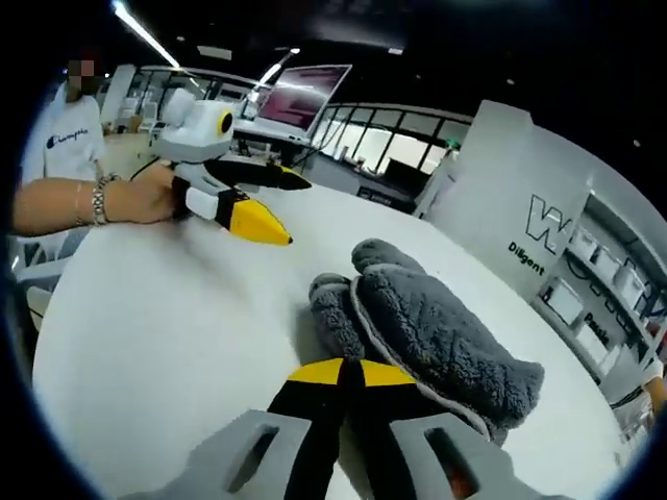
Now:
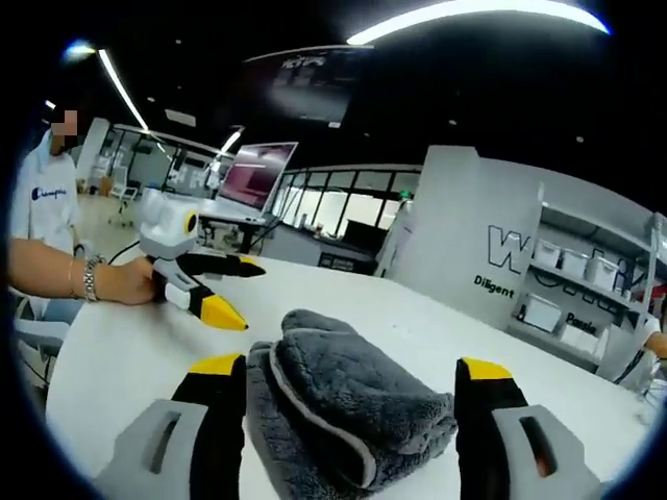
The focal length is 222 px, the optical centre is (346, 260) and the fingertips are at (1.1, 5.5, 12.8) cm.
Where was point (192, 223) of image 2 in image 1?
[226, 123]
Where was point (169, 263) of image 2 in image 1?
[194, 166]
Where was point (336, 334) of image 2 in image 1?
[419, 275]
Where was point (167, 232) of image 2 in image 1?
[194, 131]
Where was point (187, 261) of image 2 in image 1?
[217, 168]
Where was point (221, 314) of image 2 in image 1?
[257, 222]
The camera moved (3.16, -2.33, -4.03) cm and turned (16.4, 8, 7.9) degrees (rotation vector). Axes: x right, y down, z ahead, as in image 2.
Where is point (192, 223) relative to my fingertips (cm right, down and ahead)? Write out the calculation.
Same point in image 1: (226, 123)
Lens distortion: too large to triangulate
Depth ≈ 21.7 cm
Right of the camera ≈ -18.6 cm
Down from the camera ≈ -4.4 cm
From the fingertips = (right, down, depth) − fingertips = (-18.6, -4.4, 21.7) − (1.1, 5.5, 12.8) = (-19.7, -9.9, 8.9) cm
Would closing now pinch that exact spot? no
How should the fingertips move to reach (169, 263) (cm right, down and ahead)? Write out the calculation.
Same point in image 1: (194, 166)
Lens distortion: too large to triangulate
Depth ≈ 19.0 cm
Right of the camera ≈ -20.0 cm
Down from the camera ≈ 0.3 cm
From the fingertips = (right, down, depth) − fingertips = (-20.0, 0.3, 19.0) − (1.1, 5.5, 12.8) = (-21.1, -5.2, 6.2) cm
Would closing now pinch that exact spot? no
